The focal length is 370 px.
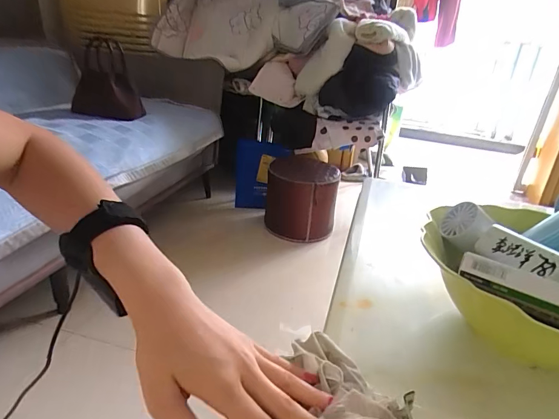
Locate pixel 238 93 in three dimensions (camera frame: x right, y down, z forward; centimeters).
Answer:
(-20.2, -58.8, 186.0)

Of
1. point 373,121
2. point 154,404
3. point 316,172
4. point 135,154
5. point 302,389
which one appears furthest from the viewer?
point 373,121

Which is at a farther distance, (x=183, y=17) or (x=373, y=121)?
(x=183, y=17)

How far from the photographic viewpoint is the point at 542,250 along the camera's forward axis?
0.330m

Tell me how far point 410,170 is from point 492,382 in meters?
1.699

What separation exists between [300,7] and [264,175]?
793mm

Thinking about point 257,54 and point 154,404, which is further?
point 257,54

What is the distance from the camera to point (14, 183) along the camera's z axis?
328mm

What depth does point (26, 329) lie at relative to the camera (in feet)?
3.293

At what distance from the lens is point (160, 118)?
142.1cm

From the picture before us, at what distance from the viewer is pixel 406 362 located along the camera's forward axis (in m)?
0.377

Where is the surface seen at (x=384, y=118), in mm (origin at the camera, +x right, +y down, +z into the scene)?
(466, -403, 1586)

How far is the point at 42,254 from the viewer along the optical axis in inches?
34.49

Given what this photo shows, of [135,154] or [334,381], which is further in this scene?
[135,154]

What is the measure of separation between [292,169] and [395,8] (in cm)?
108.1

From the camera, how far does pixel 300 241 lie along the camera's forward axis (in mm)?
1509

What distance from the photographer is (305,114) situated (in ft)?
5.610

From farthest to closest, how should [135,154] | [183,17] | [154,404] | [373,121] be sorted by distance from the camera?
[183,17]
[373,121]
[135,154]
[154,404]

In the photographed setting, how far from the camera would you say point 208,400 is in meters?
0.247

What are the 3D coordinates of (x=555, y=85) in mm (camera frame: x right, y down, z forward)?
(1706, -766, 2151)

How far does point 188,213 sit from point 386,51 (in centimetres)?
117.5

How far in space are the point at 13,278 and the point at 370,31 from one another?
1497 mm

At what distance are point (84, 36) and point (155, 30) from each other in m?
0.380
